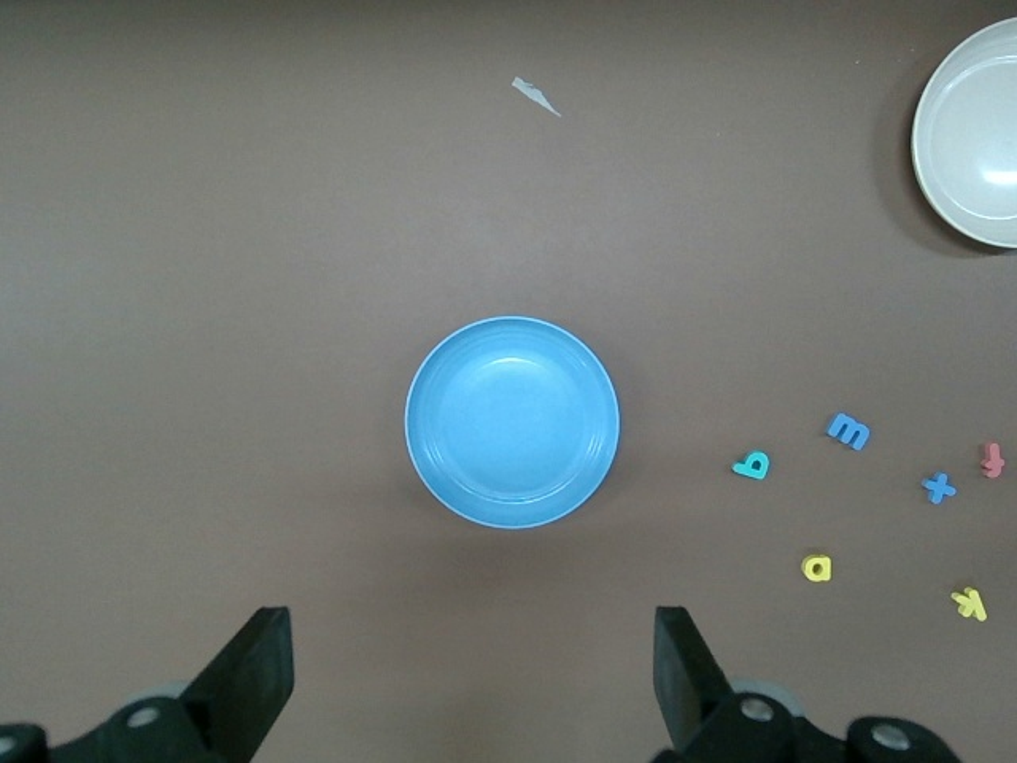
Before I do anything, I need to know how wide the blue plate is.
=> Around 19.7 centimetres, I'd say.
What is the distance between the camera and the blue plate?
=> The blue plate sits about 58.6 centimetres away.
